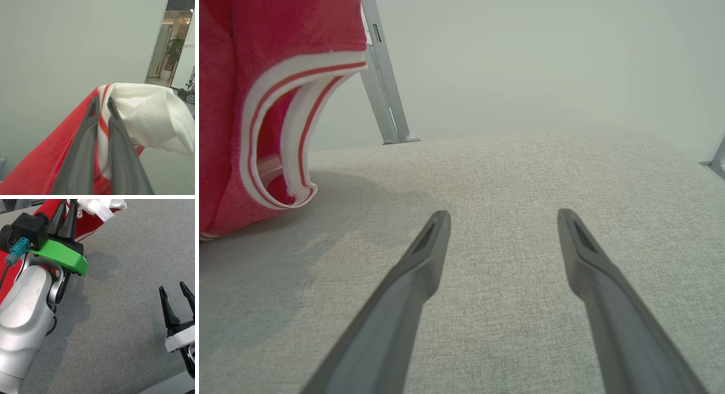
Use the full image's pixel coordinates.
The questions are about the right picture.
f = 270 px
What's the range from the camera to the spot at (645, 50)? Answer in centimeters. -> 50.3 cm.
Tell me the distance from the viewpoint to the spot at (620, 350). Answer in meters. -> Roughly 0.058 m.
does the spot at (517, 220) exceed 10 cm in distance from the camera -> yes
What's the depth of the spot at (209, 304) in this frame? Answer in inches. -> That's 8.6 in.
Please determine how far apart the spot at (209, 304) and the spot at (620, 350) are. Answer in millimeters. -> It comes to 285 mm.
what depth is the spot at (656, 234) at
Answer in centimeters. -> The camera is 22.3 cm from the spot at (656, 234).
